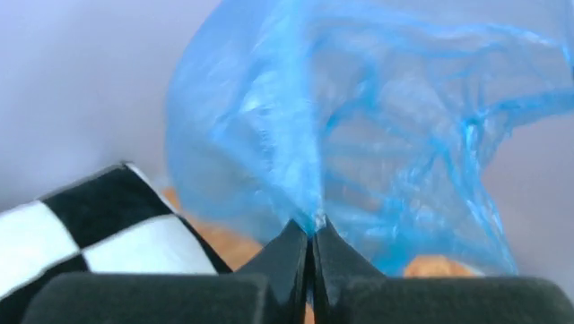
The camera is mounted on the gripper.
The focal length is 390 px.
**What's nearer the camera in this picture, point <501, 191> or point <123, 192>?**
point <123, 192>

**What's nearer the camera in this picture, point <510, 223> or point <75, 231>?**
point <75, 231>

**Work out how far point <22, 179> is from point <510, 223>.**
Approximately 35.2 in.

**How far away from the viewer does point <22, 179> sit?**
Estimated at 26.2 in.

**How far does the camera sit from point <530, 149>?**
Somewhere near 25.8 in.

